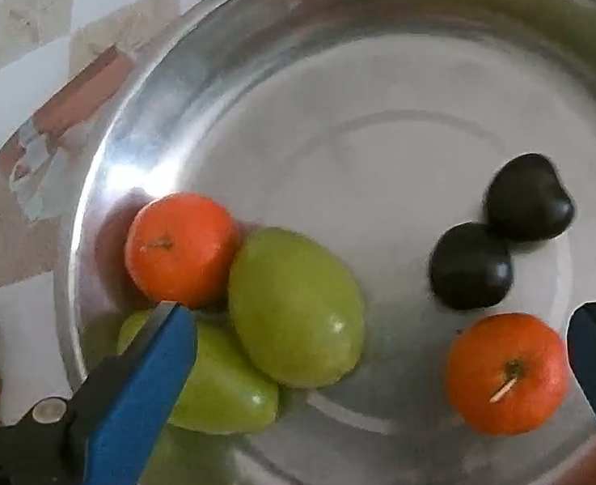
checking depth order, the spot at pixel x=429, y=483 or the spot at pixel x=496, y=406 nearer the camera?
A. the spot at pixel x=429, y=483
B. the spot at pixel x=496, y=406

B. the spot at pixel x=496, y=406

Range to the spot at pixel x=293, y=415?
A. 7.8 cm
B. 33.6 cm
C. 3.7 cm
D. 16.2 cm

D. 16.2 cm

distance from camera to the spot at pixel x=496, y=25?
A. 3.3 cm
B. 15.8 cm
C. 7.2 cm

B. 15.8 cm

how far between the spot at pixel x=496, y=25 and the spot at pixel x=429, y=483
A. 16.3 cm
B. 27.9 cm

A. 16.3 cm

From this vantage point, how far off is the spot at pixel x=481, y=3?
A. 8.0 cm
B. 15.6 cm

B. 15.6 cm

